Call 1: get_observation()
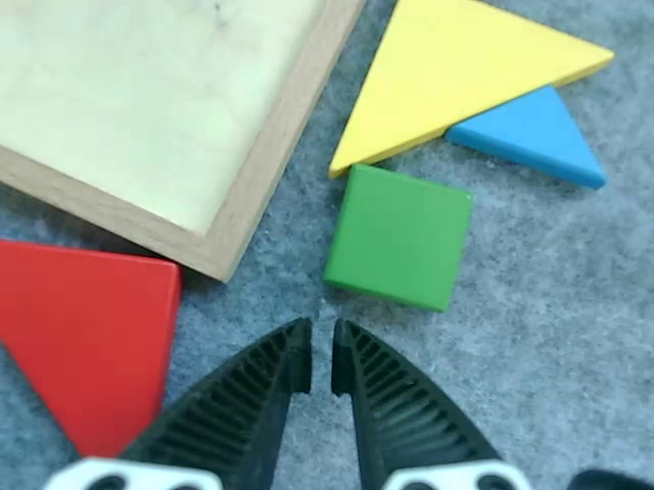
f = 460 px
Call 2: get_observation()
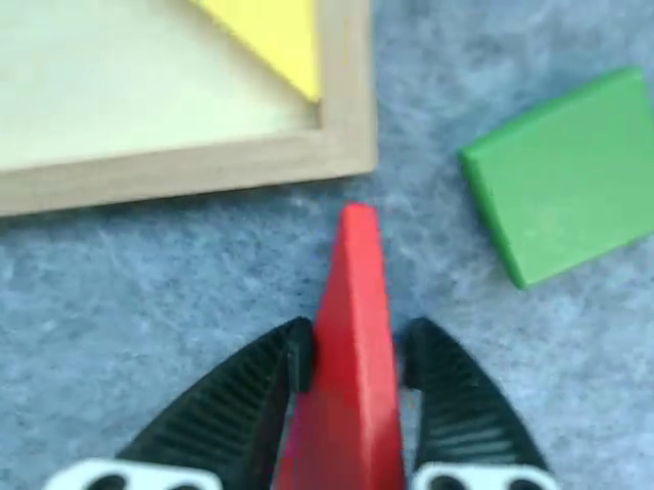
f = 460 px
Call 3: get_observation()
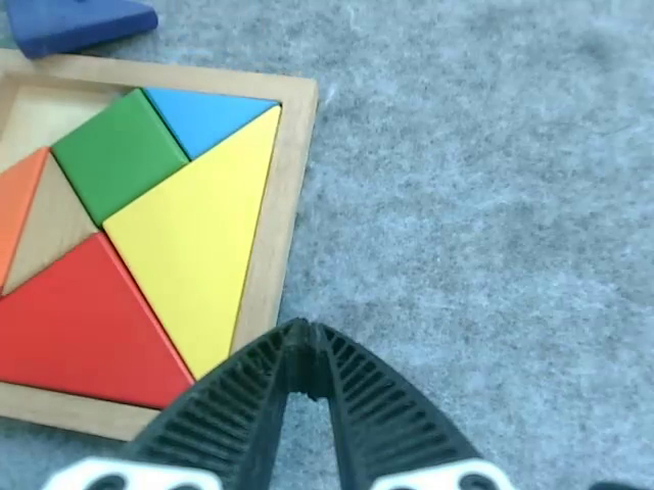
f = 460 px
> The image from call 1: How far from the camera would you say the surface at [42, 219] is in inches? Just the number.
5.1
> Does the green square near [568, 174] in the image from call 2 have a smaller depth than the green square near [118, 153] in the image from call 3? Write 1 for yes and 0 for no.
1
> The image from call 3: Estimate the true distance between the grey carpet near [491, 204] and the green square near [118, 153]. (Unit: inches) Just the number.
4.7
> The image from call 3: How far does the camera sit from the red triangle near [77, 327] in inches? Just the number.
5.3
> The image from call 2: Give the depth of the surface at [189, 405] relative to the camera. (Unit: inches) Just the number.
3.5
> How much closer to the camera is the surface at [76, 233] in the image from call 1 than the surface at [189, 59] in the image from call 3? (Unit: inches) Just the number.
1.4
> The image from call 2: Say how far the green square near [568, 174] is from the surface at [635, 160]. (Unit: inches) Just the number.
0.6
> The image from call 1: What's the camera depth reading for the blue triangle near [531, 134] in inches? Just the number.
5.2
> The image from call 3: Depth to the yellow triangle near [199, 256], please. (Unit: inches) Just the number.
5.5
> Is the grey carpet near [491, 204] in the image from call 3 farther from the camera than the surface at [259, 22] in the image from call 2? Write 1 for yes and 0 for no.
1
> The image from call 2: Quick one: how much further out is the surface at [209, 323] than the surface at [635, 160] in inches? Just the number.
1.1
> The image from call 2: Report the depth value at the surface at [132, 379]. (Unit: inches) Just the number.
5.6
